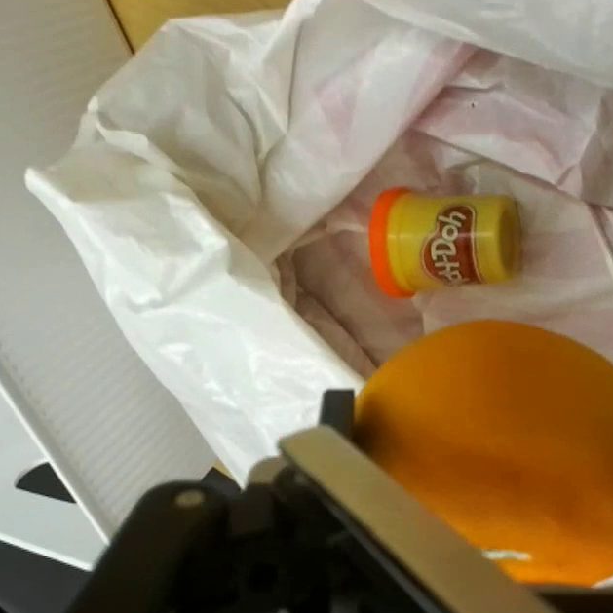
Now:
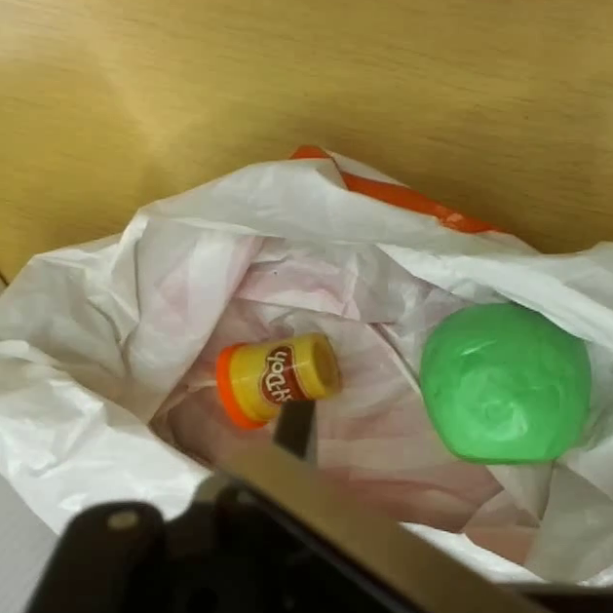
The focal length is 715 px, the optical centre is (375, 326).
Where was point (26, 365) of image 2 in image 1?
[143, 166]
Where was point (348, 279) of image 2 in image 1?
[578, 135]
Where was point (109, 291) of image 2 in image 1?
[256, 86]
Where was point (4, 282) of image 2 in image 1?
[130, 48]
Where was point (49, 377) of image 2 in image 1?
[167, 190]
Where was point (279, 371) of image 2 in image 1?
[451, 238]
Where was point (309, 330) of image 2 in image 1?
[496, 191]
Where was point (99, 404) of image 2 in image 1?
[222, 242]
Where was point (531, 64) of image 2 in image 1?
out of view
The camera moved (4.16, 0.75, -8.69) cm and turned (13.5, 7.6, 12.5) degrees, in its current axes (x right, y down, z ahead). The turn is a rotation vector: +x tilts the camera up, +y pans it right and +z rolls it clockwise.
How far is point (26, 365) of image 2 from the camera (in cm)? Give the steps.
Same point in image 1: (143, 166)
Lens distortion: small
With the camera's turn undone = (143, 166) rotated by (-13.5, -7.6, -12.5) degrees = (26, 398)
Parallax in y = 398 - 365 = 33 px
Pixels from centre = 398 - 326 = 72 px
Depth = (focal length * move down - pixels from centre * move ahead) / parallax = (715 * 0.75 - 72 * (-8.69)) / 33 = (536.25 - (-625.68)) / 33 = 1161.93 / 33 = 35.2 cm
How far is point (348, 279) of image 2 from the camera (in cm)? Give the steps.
Same point in image 1: (578, 135)
Lens distortion: small
With the camera's turn undone = (578, 135) rotated by (-13.5, -7.6, -12.5) degrees = (448, 283)
Parallax in x = 448 - 348 = 100 px
Pixels from centre = 448 - 375 = 73 px
Depth = (focal length * move right - pixels from centre * move ahead) / parallax = (715 * 4.16 - 73 * (-8.69)) / 100 = (2974.4 - (-634.37)) / 100 = 3608.77 / 100 = 36.1 cm
